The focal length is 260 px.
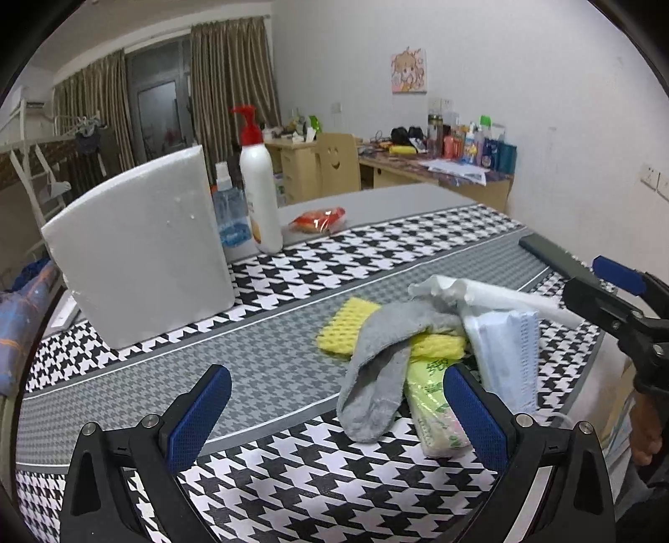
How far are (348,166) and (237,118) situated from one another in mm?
2901

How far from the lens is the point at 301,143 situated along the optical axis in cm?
160.7

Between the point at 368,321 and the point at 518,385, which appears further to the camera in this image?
the point at 368,321

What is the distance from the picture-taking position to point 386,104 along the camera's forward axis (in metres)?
1.392

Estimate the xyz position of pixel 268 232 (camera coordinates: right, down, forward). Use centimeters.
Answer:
(-9.0, -7.6, 32.5)

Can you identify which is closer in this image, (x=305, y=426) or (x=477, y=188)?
(x=305, y=426)

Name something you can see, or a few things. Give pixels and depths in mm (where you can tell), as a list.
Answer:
- grey sock (379, 368): 159 mm
- green-printed tissue pack (435, 405): 141 mm
- yellow foam net (347, 324)
- houndstooth tablecloth (293, 472): 133 mm
- water bottle (228, 213)
- pump bottle (259, 188): 288 mm

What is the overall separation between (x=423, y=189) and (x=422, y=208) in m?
0.150

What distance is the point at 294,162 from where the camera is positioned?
1.692m

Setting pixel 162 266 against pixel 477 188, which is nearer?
pixel 162 266

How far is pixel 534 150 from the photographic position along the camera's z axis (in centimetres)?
74.2

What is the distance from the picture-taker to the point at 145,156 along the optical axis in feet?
8.179

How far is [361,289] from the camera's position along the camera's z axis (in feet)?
0.911

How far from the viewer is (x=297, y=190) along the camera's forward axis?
72.35 inches

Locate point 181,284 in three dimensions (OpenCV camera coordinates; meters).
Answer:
(-0.147, -0.006, 0.213)

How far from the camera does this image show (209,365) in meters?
0.201

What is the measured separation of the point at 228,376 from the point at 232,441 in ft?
0.283

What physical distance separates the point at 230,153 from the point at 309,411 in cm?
375.8
